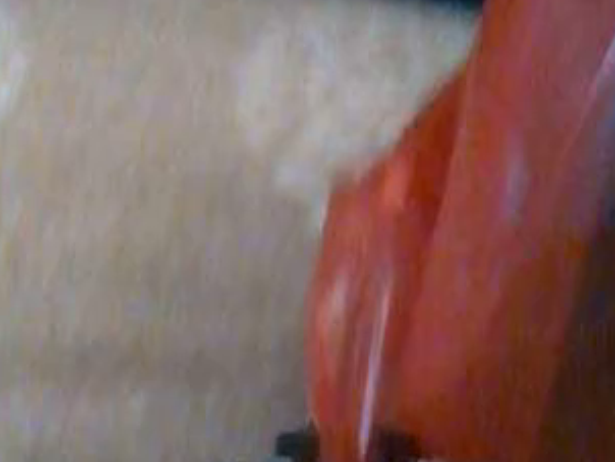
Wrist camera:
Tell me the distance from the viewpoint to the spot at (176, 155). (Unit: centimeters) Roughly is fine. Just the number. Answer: 50
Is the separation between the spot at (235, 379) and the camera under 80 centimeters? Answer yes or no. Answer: Yes
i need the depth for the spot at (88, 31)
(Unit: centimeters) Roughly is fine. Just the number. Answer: 61
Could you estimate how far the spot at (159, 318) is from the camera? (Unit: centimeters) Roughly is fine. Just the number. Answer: 38
